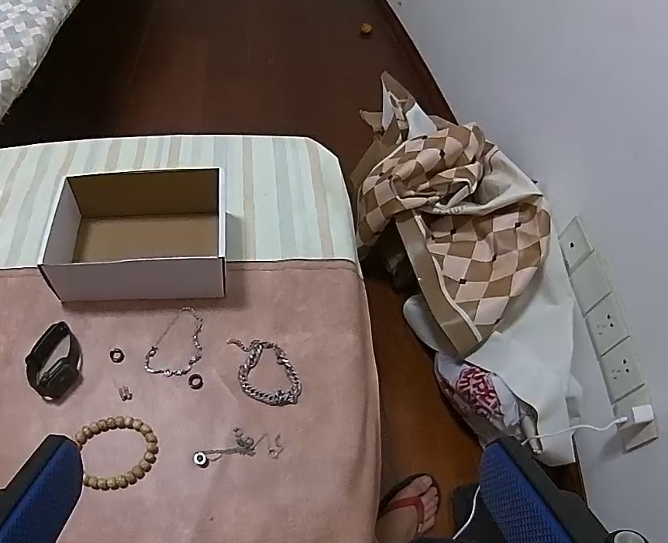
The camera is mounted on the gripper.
How far from the camera would you say the spot at [440, 385] is?
A: 0.44 meters B: 1.99 meters C: 0.93 meters D: 0.21 meters
C
What depth would a depth sensor at the camera report for the spot at [47, 66]?
A: 1.39 meters B: 4.85 meters C: 2.60 meters
A
How far does the camera sit from the spot at [304, 66]?
A: 0.33 meters B: 1.54 meters C: 0.15 meters D: 0.72 meters
B
Which sits further from the lens, the spot at [397, 86] or the spot at [435, 486]?
A: the spot at [435, 486] B: the spot at [397, 86]
B
